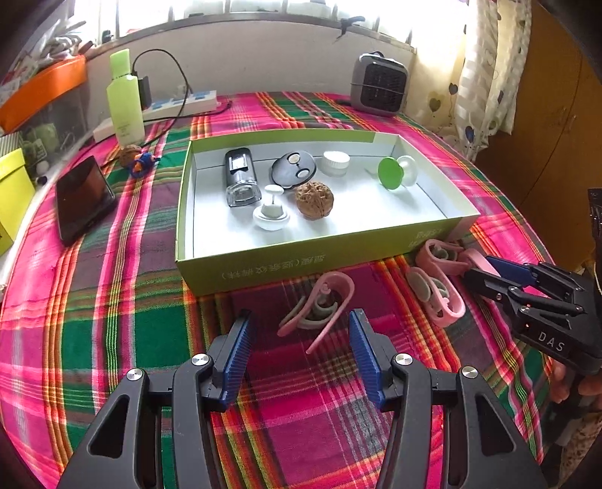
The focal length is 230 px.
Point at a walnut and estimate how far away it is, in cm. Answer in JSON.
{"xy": [314, 197], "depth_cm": 16.2}
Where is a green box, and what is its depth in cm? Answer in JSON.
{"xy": [230, 252], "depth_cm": 10.7}
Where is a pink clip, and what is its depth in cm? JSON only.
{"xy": [337, 282], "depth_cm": 13.2}
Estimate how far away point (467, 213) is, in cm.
17.7
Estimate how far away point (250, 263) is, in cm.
11.7
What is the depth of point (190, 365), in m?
0.070
